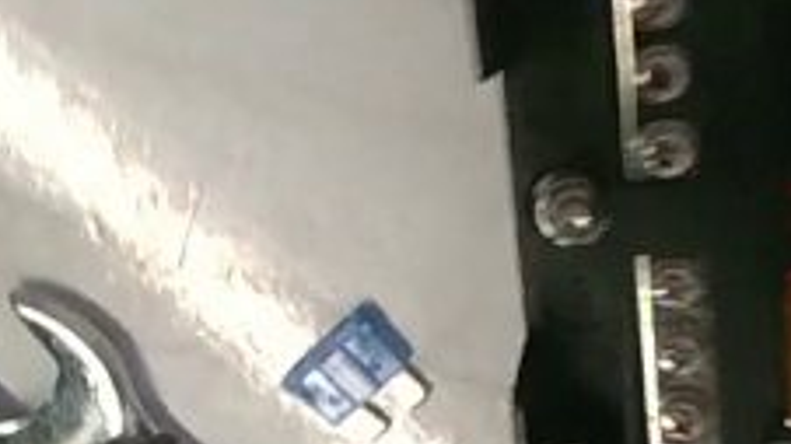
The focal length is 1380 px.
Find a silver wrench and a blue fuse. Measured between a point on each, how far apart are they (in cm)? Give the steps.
Silver wrench: at (103, 396), depth: about 23.8 cm
Blue fuse: at (351, 379), depth: about 23.2 cm
Offset in the image plane: about 4.3 cm
Depth offset = 23.8 - 23.2 = 0.6 cm
Total distance = sqrt(offset in the image plane^2 + depth offset^2) = sqrt(4.3^2 + 0.6^2) = 4.3 cm
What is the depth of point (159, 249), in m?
0.232
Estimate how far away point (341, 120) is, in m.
0.218
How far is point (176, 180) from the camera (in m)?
0.227
